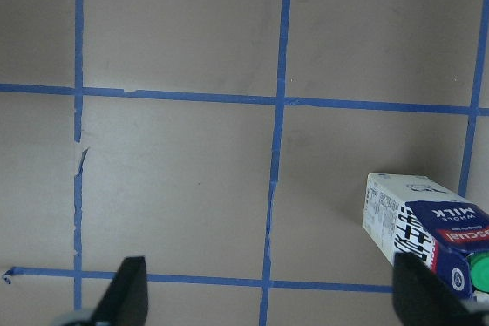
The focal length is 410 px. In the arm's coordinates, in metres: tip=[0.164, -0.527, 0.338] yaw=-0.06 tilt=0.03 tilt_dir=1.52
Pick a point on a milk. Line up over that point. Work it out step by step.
Milk: at (436, 234)
Where the gripper would land: (247, 141)
Offset right in the image: about 0.157 m
Offset up in the image: about -0.062 m
Image right, in the arm's axes = (cos(yaw), sin(yaw)) = (cos(-0.06), sin(-0.06)) = (0.998, -0.060)
Image up, in the arm's axes = (-sin(yaw), cos(yaw)) = (0.060, 0.998)
Move = offset right * image right + offset up * image up = 0.157 * (0.998, -0.060) + (-0.062) * (0.060, 0.998) = (0.153, -0.071) m
Goal = tip + move = (0.164, -0.527) + (0.153, -0.071) = (0.317, -0.598) m
Distance to move = sqrt(0.153^2 + (-0.071)^2) = 0.169 m
Already lined up (within 0.02 m)? 0.169 >= 0.02, so no
